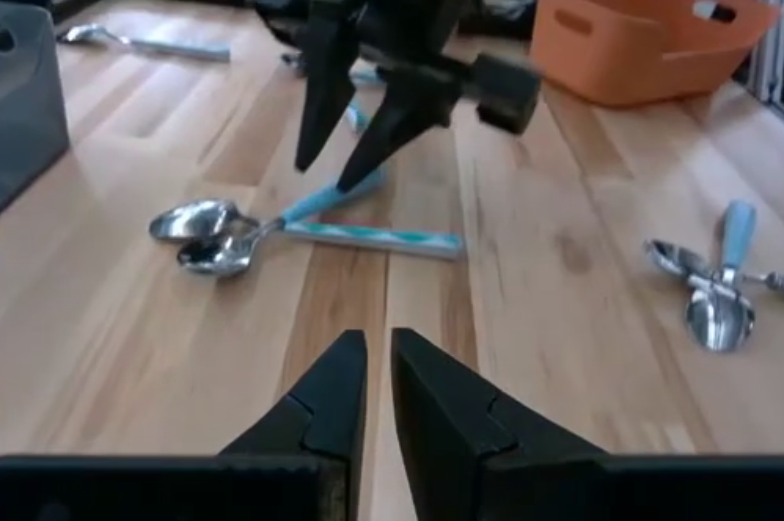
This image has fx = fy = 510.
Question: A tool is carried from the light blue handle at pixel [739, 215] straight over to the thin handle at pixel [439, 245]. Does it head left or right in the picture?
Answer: left

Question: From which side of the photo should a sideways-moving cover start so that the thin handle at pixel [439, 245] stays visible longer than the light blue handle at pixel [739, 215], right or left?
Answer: right

